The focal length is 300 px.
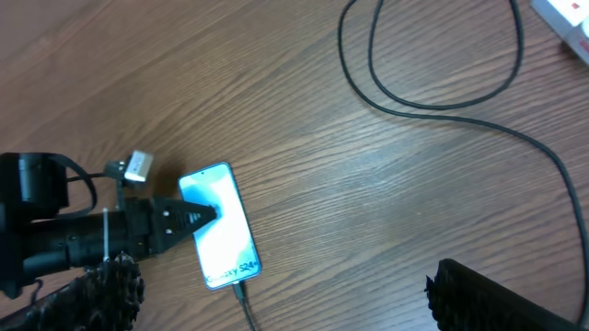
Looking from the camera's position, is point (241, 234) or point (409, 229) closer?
point (409, 229)

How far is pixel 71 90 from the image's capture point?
0.524m

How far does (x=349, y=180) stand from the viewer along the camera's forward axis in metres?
0.374

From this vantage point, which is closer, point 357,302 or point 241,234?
point 357,302

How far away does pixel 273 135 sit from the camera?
0.407m

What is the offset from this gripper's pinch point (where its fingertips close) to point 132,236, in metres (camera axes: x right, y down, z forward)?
(-0.173, 0.044, 0.228)

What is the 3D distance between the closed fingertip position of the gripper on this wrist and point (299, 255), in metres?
0.303

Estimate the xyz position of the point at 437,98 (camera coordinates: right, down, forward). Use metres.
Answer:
(0.172, -0.077, 0.350)

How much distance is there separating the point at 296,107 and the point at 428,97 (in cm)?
16.3

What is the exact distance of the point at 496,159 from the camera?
32.9 cm

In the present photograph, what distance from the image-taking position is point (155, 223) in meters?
0.340

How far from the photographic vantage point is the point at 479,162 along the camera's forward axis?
33.4cm

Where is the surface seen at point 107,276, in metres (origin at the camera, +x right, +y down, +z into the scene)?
(-0.049, 0.030, 0.078)

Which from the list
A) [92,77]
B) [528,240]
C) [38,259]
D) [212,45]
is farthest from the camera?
[92,77]

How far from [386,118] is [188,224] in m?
0.277

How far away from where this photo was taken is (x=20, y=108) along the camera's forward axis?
55.9 centimetres

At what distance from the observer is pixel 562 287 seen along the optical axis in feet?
0.999

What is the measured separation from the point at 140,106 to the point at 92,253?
0.827ft

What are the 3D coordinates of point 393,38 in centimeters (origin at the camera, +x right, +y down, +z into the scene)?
(12.6, -15.7, 37.0)

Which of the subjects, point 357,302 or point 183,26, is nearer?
point 357,302

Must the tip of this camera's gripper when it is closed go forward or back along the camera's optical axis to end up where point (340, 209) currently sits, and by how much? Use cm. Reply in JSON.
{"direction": "forward", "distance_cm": 28.0}

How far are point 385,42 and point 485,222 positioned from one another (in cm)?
24.2

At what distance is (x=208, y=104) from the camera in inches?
17.34

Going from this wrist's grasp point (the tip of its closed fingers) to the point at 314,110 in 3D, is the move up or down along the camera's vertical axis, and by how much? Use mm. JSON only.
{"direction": "up", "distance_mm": 105}

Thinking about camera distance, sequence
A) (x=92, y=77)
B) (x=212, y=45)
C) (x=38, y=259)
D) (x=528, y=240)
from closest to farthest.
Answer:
1. (x=38, y=259)
2. (x=528, y=240)
3. (x=212, y=45)
4. (x=92, y=77)

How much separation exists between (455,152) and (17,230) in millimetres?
466
